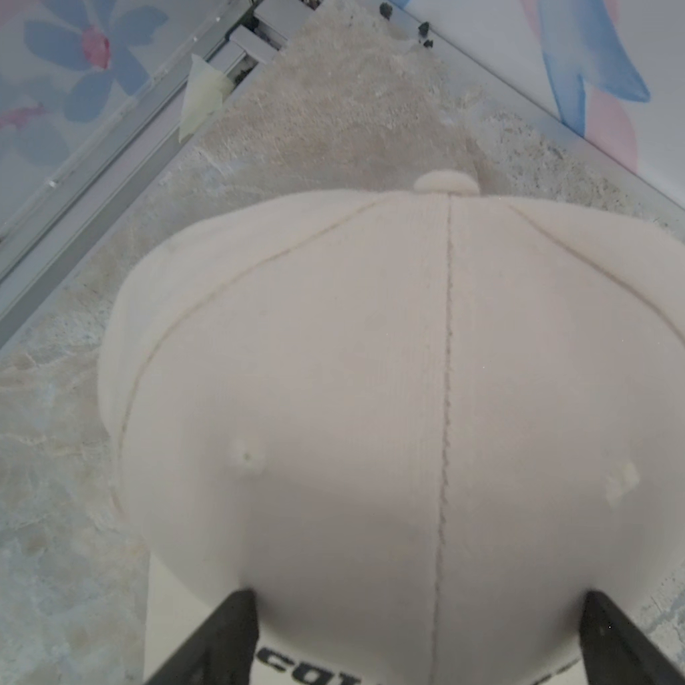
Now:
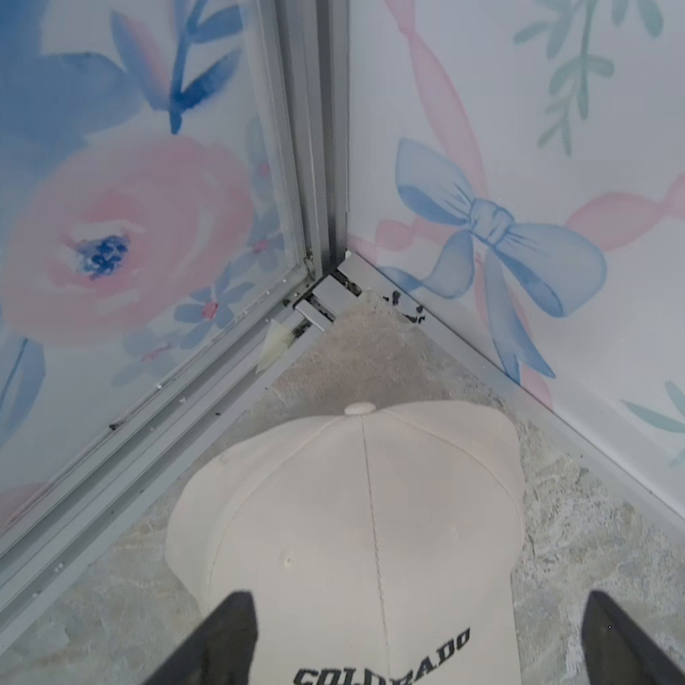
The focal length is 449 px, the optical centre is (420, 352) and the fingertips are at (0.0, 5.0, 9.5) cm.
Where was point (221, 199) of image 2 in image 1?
out of view
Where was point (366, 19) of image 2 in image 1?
out of view
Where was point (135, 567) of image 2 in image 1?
[15, 416]
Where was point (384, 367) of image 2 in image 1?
[373, 109]
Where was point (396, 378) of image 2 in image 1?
[393, 125]
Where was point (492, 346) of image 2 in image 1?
[542, 68]
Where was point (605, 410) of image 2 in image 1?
out of view
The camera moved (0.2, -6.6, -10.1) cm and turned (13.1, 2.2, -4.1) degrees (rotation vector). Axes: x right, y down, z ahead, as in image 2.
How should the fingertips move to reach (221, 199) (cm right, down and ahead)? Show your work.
In image 1: out of view, so can't triangulate
Estimated depth ~ 27.8 cm
Right of the camera ~ -12.3 cm
Down from the camera ~ -8.9 cm
Offset = (right, down, depth) - fingertips = (-12.3, -8.9, 27.8) - (0.0, 5.0, 9.5) = (-12.3, -13.9, 18.3) cm
Between the fingers? no
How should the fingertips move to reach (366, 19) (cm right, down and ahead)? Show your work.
In image 1: out of view, so can't triangulate
Estimated depth ~ 22.6 cm
Right of the camera ~ -2.7 cm
Down from the camera ~ -15.8 cm
Offset = (right, down, depth) - fingertips = (-2.7, -15.8, 22.6) - (0.0, 5.0, 9.5) = (-2.7, -20.8, 13.1) cm
Between the fingers? no
